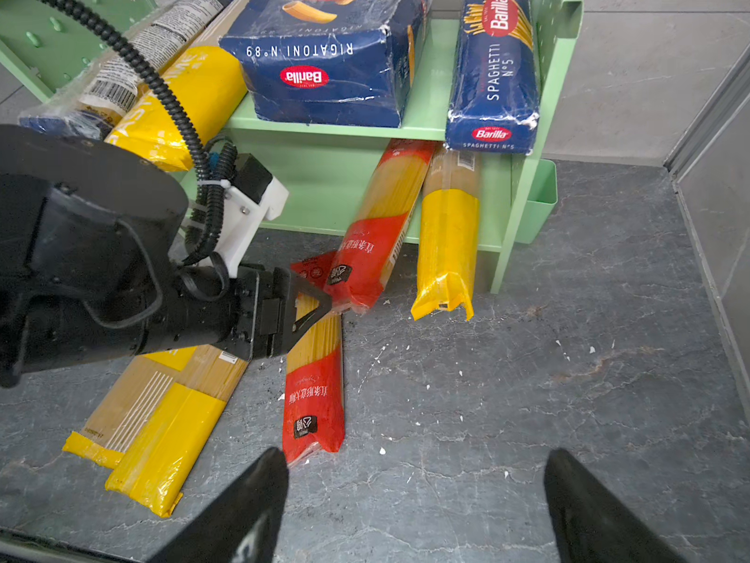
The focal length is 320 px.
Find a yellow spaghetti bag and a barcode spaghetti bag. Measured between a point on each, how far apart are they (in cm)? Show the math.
Yellow spaghetti bag: at (451, 206), depth ≈ 38.5 cm
Barcode spaghetti bag: at (376, 233), depth ≈ 37.2 cm
Offset across the image ≈ 9.6 cm
Depth offset = 38.5 − 37.2 = 1.3 cm
Distance = √(offset across the image² + depth offset²) = √(9.6² + 1.3²) = 9.7 cm
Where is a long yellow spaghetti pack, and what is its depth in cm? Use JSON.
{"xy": [144, 432], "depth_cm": 40.7}
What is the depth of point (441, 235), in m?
0.36
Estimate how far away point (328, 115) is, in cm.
28.2
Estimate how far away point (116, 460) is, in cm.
39.7
